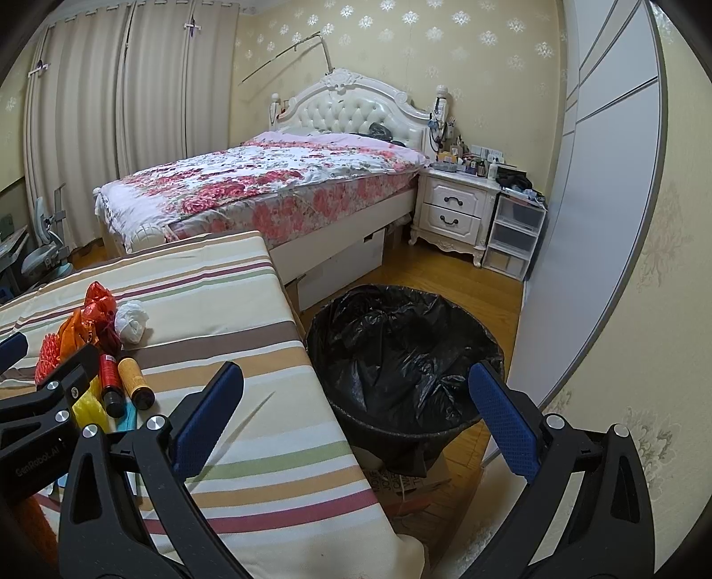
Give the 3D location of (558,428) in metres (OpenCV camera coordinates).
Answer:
(0.057, 0.040, 0.054)

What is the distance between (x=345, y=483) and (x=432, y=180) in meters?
1.755

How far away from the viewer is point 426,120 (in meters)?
1.752

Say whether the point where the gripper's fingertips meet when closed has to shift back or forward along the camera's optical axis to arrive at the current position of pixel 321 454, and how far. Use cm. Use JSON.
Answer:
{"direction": "forward", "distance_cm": 3.3}

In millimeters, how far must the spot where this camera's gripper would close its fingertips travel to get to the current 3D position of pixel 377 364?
304

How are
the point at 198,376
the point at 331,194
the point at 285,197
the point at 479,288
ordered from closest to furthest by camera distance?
1. the point at 198,376
2. the point at 285,197
3. the point at 331,194
4. the point at 479,288

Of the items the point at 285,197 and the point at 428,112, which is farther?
the point at 428,112

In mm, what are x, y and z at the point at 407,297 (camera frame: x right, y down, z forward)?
(84, 16, 453)

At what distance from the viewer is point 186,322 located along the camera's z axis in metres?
0.258

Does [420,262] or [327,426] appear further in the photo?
[420,262]

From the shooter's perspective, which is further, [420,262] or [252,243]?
[420,262]

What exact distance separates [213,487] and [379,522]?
0.111m

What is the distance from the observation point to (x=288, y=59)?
2.114 metres

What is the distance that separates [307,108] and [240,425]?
109.61 inches

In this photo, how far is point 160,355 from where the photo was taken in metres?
0.216

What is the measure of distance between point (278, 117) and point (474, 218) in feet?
7.511

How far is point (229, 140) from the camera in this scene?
108.97 inches

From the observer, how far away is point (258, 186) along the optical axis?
0.794 m

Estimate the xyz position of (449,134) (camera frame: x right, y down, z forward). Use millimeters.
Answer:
(696, -1145, 1747)

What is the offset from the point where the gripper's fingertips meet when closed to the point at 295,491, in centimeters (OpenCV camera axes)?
(-4.1, 9.4, 0.8)

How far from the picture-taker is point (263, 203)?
78.1 cm

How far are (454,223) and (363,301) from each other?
1.443 m

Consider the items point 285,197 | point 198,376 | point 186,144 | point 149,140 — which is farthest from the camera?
point 186,144

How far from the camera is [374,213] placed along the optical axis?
54.74 inches

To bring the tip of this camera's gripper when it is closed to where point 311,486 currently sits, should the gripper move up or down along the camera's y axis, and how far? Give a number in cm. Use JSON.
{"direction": "down", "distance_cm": 9.2}

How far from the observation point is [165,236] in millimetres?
533

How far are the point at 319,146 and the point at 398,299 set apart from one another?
1628 mm
